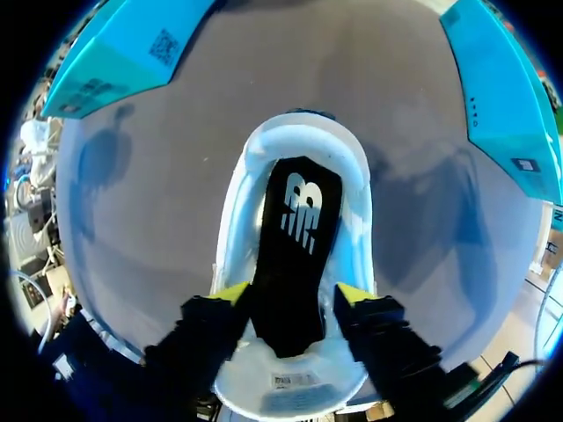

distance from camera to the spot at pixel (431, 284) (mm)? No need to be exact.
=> 195 millimeters
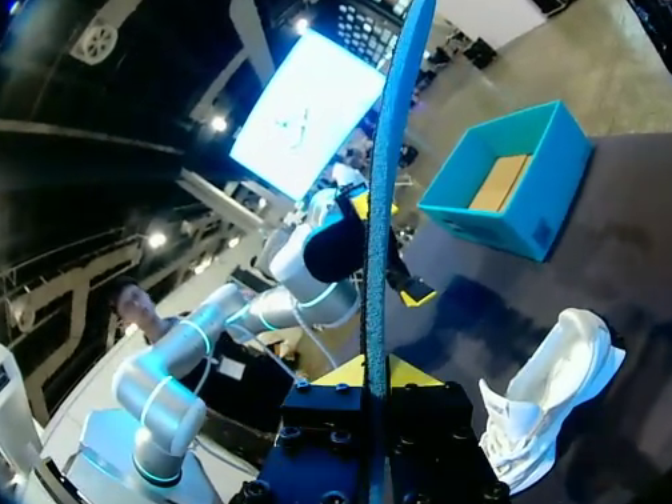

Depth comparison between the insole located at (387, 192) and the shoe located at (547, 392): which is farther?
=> the shoe
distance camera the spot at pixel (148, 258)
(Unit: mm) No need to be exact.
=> 5643 millimeters
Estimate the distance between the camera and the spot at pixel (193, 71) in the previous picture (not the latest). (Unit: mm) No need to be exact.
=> 148 millimeters
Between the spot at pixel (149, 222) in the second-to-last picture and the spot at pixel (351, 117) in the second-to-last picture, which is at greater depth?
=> the spot at pixel (149, 222) in the second-to-last picture
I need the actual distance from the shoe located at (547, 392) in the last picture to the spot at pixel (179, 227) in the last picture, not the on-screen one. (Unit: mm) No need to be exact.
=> 7135 millimeters
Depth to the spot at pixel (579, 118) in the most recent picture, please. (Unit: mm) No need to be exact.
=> 1307 millimeters
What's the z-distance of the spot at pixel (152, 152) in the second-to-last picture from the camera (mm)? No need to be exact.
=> 169 millimeters
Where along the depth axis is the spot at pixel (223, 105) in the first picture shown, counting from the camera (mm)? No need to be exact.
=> 159 millimeters
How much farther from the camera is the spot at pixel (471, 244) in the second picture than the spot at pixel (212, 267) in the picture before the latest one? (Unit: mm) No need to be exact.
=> 456 millimeters
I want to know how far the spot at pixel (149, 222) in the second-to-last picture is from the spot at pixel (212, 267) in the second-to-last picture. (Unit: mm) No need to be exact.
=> 107 millimeters
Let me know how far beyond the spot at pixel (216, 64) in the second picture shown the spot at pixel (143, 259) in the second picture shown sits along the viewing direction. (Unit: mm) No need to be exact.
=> 1256 millimeters
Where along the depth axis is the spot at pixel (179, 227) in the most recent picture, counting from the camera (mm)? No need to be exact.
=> 6046 millimeters
